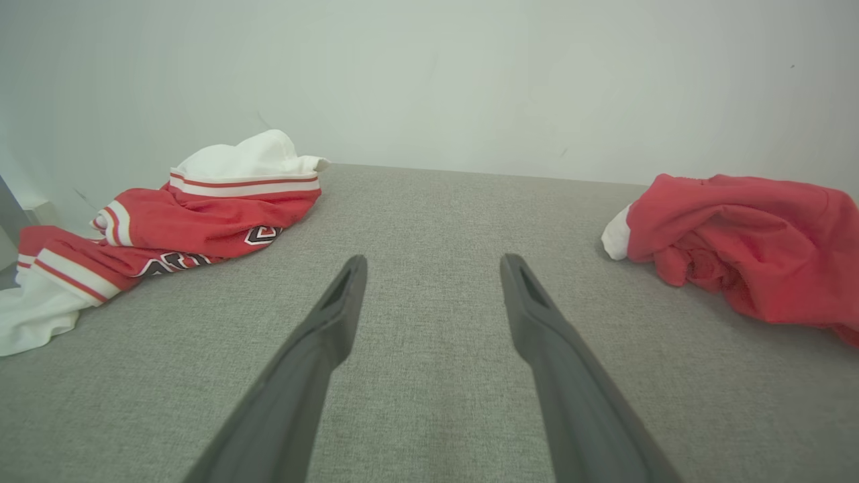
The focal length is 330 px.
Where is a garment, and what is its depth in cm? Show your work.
Location: (744, 242)
Opposite edges: (727, 300), (761, 178)
Size in pixels = sqrt((761 - 727)^2 + (300 - 178)^2) = 127 px
Actual size ≈ 10.1 cm
Depth = focal length * actual size / size in pixels = 330 * 10.1 / 127 = 26.2 cm
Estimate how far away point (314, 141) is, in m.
0.67
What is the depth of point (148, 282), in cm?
26.0
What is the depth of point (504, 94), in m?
0.61
